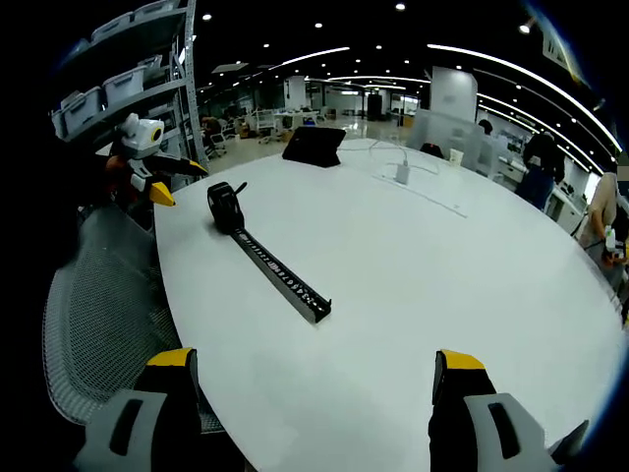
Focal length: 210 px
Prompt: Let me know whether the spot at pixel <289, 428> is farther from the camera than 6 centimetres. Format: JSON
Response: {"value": true}

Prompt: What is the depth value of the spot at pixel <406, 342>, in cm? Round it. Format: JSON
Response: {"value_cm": 20}

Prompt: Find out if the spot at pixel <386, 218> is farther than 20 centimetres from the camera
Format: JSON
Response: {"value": true}

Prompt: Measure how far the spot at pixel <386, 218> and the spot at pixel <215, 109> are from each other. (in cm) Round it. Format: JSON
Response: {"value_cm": 614}

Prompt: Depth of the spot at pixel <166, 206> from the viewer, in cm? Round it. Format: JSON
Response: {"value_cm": 49}

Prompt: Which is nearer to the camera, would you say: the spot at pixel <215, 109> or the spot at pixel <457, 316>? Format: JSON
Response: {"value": "spot at pixel <457, 316>"}

